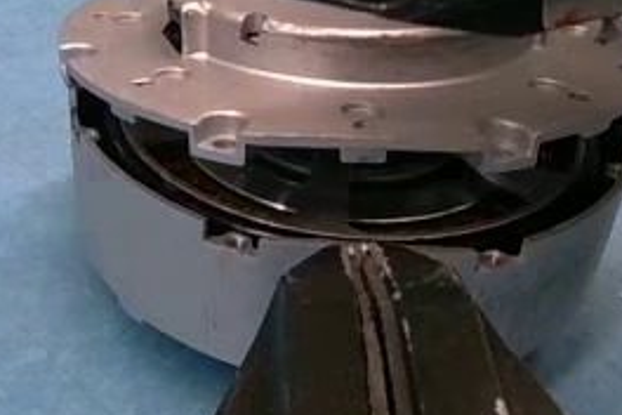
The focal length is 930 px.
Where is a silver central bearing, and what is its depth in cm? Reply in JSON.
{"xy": [260, 130], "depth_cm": 11.0}
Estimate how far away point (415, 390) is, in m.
0.068
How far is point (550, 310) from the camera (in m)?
0.132
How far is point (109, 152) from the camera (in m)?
0.127
